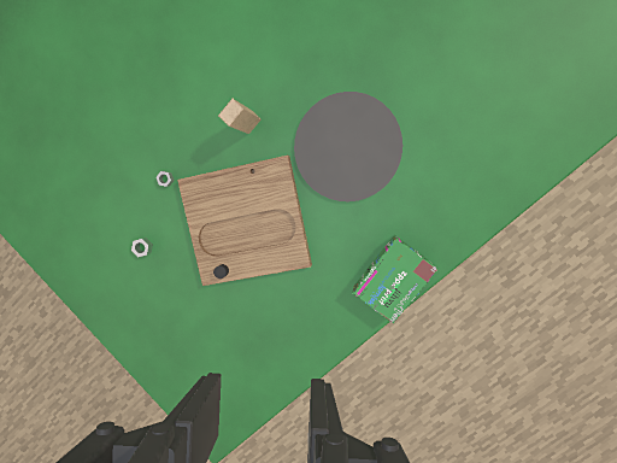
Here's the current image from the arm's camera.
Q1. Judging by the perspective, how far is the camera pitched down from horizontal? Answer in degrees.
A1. 79 deg

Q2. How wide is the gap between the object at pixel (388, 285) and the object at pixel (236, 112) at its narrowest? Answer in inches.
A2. 6.2 inches

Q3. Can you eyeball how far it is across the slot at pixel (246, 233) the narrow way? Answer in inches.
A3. 1.3 inches

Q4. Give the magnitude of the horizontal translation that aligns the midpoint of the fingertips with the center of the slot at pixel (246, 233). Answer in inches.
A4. 3.1 inches

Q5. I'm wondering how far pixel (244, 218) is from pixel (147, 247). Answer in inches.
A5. 3.9 inches

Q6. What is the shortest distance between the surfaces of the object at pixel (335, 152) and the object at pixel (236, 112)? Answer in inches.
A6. 1.3 inches

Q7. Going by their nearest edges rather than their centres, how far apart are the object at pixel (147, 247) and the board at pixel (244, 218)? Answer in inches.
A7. 1.7 inches

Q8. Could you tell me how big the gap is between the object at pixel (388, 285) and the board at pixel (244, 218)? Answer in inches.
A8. 1.7 inches

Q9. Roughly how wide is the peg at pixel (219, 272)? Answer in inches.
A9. 0.5 inches

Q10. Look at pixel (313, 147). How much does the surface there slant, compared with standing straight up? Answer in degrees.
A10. 90 deg

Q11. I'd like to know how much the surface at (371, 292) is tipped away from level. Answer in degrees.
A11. 0 deg

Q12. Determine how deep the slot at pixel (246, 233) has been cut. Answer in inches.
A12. 0.2 inches

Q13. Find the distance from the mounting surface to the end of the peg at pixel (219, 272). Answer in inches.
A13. 0.3 inches

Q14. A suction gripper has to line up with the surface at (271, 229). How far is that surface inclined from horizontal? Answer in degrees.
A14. 0 deg

